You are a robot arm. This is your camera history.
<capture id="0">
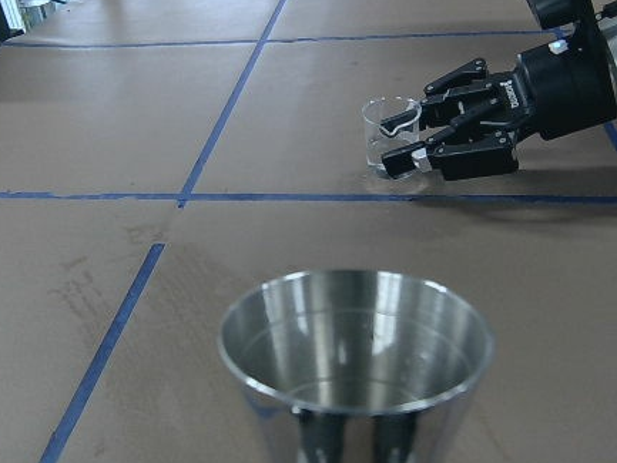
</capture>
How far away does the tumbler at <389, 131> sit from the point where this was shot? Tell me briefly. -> Roughly 57.8 cm from the viewpoint.
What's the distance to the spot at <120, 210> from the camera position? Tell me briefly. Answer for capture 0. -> 59.5 cm or so.
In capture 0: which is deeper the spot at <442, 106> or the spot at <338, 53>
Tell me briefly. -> the spot at <338, 53>
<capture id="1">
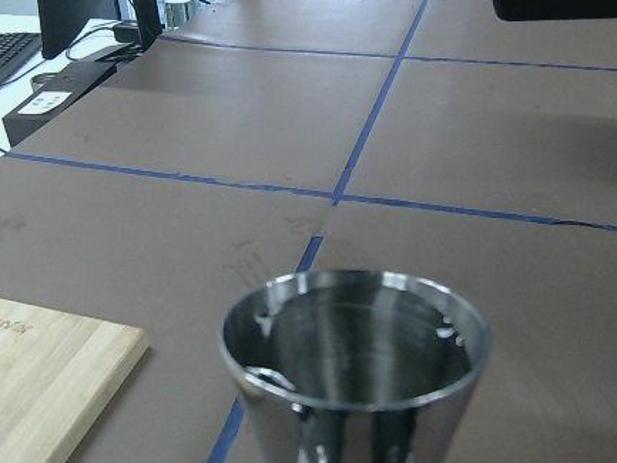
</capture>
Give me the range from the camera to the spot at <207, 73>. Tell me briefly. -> It's about 94.9 cm away.
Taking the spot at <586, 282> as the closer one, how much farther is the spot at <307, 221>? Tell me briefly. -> About 8.8 cm.
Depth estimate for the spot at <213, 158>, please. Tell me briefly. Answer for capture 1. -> 73.8 cm.
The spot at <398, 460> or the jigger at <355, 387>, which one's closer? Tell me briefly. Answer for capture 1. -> The nearer one is the spot at <398, 460>.
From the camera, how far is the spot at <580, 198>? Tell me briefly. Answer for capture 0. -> 55.2 cm from the camera.
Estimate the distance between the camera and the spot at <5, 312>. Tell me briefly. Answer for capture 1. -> It's 50.9 cm away.
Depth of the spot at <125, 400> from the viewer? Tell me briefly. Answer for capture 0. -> It's about 41.6 cm away.
